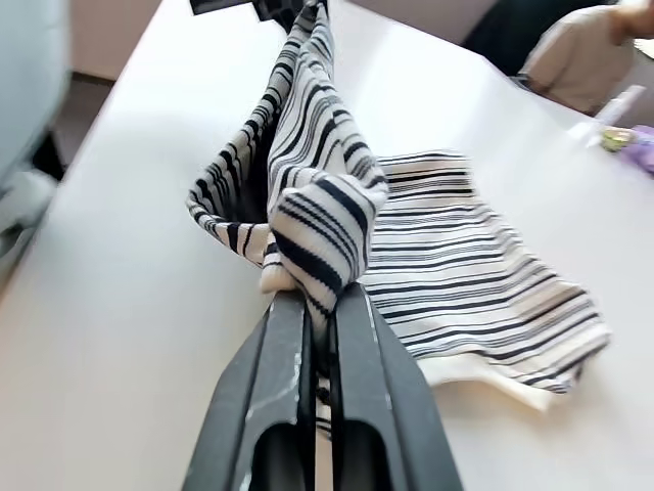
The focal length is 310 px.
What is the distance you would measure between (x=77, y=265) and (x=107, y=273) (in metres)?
0.02

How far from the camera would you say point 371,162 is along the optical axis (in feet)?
0.31

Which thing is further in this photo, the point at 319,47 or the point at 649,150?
the point at 649,150

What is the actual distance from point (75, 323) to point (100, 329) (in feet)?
0.04

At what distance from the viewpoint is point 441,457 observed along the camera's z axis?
0.05 metres

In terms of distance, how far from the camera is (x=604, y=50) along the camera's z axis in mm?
1158

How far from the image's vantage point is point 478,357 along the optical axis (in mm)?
202

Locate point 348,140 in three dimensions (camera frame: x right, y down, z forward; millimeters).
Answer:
(9, -43, 108)

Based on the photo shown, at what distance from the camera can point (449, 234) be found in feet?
0.92

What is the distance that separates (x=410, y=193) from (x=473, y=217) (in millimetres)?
65

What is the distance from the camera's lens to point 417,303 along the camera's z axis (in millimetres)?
219

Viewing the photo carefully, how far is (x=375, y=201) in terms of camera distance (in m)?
0.08

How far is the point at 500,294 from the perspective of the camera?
245mm

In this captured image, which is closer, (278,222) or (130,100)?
(278,222)

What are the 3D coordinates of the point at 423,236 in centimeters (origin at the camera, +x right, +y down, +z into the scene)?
(8.7, -2.4, 27.1)

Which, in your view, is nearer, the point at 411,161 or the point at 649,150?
the point at 411,161

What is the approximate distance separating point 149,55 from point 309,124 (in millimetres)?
353
